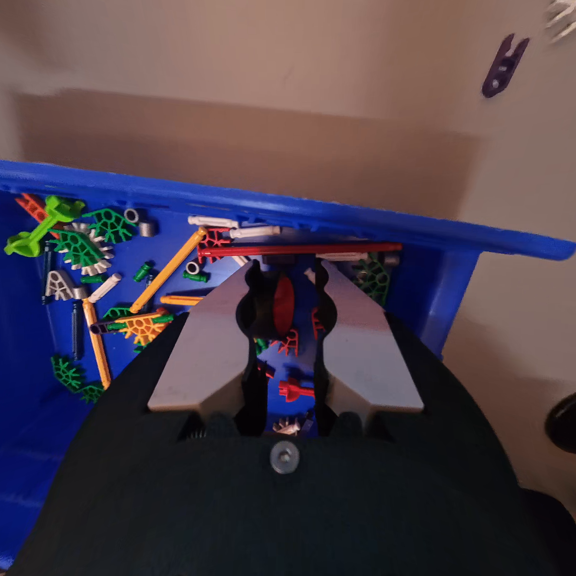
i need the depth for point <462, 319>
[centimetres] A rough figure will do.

It's roughly 17 centimetres from the lens.

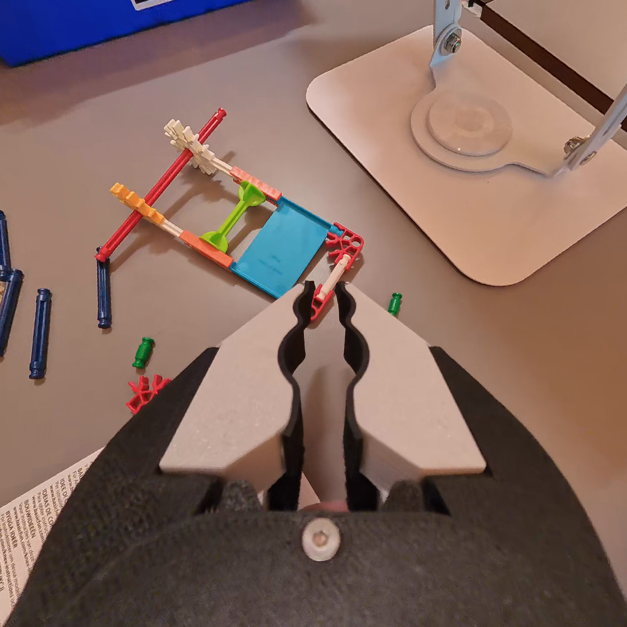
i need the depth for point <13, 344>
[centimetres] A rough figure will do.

It's roughly 20 centimetres from the lens.

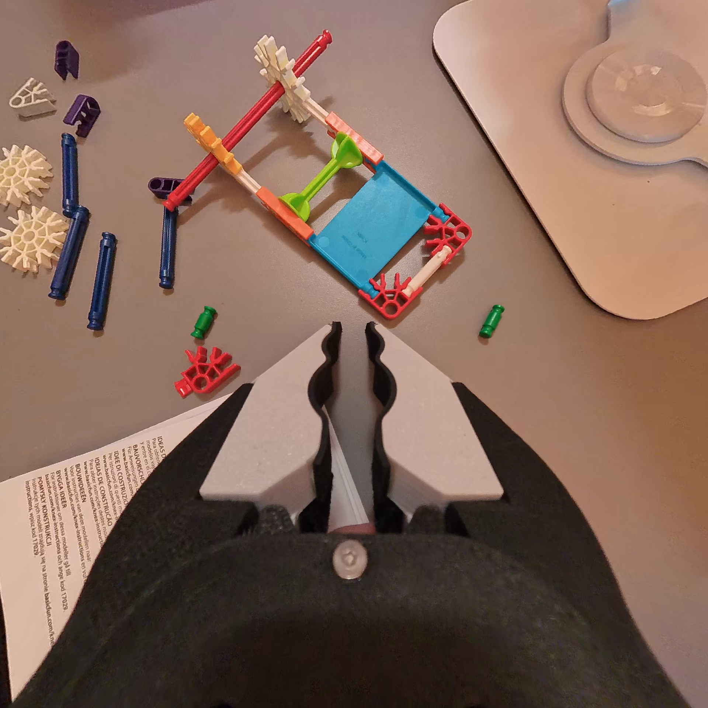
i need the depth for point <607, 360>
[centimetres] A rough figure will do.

It's roughly 15 centimetres from the lens.

